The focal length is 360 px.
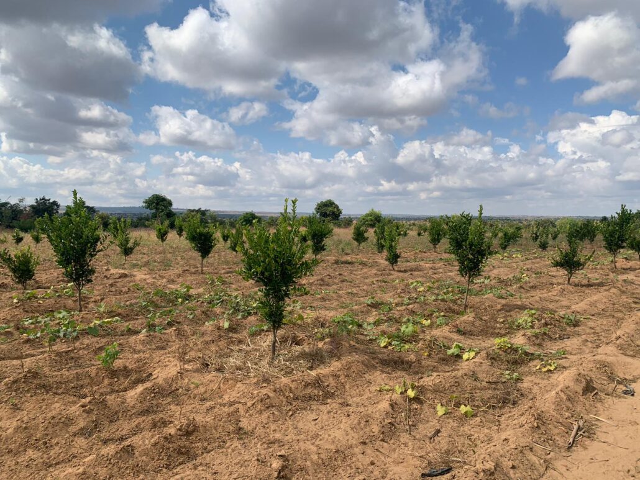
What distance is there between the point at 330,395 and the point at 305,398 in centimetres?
48

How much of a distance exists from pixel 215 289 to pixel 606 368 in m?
12.4

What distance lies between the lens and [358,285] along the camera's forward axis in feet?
55.1

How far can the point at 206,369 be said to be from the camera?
7199 mm

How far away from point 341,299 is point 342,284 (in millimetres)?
3194

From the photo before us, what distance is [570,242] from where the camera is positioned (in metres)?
16.6

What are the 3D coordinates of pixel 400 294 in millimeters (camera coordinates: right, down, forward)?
(3265, 2194, 14547)

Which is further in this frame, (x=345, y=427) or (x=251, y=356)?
(x=251, y=356)

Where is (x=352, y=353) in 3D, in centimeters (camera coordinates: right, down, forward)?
(70, 248, 785)

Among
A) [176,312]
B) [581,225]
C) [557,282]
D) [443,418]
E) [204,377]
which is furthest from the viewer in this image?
[581,225]

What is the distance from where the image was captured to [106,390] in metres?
6.38

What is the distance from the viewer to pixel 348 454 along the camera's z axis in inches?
188

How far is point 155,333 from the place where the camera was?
928cm

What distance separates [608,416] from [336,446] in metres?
4.52

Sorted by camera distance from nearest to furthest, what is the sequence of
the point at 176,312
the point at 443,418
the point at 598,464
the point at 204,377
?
the point at 598,464 < the point at 443,418 < the point at 204,377 < the point at 176,312

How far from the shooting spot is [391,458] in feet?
15.6

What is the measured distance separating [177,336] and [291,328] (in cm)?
293

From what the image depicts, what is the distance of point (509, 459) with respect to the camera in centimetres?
467

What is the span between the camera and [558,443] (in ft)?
16.7

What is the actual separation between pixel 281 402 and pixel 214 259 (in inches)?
808

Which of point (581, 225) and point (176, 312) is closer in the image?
point (176, 312)

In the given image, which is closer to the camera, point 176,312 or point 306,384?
point 306,384

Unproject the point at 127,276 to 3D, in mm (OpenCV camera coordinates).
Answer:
(-9367, 1750, 17406)
